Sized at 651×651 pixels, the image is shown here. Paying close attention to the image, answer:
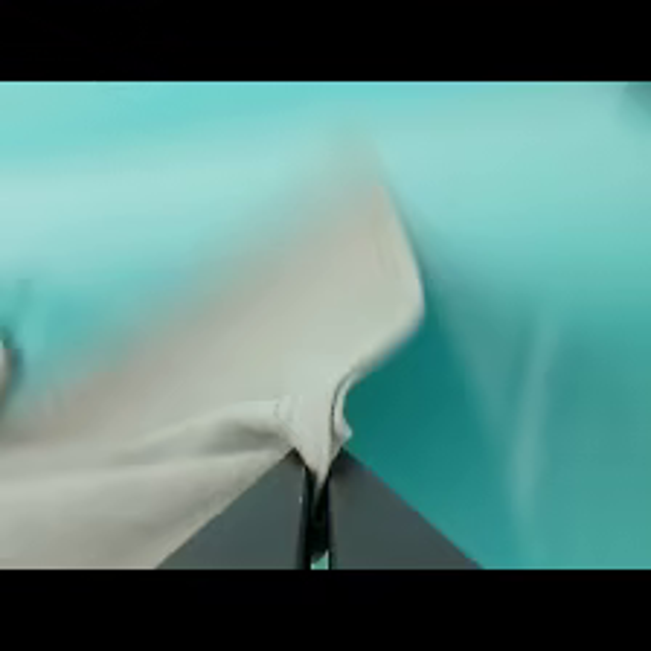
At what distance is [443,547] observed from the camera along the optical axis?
114mm

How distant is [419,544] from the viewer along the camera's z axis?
0.372 feet
